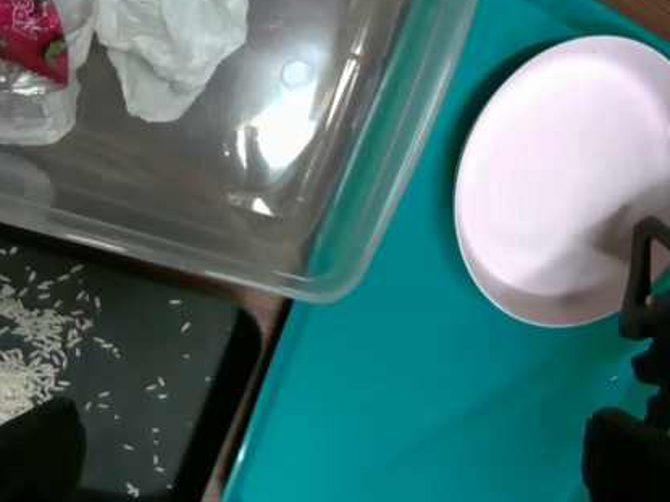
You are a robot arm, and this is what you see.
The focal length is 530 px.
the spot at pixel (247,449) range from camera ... 339mm
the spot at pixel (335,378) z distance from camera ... 348mm
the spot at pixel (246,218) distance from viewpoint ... 303mm
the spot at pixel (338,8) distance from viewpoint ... 285mm
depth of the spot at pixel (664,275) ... 378mm
